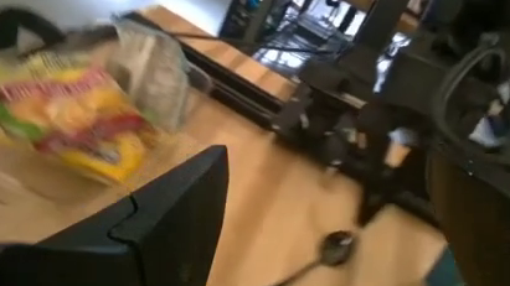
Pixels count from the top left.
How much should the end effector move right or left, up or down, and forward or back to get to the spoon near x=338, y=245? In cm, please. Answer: 3.9 cm right, 29.5 cm down, 30.9 cm forward
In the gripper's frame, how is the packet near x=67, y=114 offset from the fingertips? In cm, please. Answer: 22.7 cm left, 9.1 cm down, 24.8 cm forward
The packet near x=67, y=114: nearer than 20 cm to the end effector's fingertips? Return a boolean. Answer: false
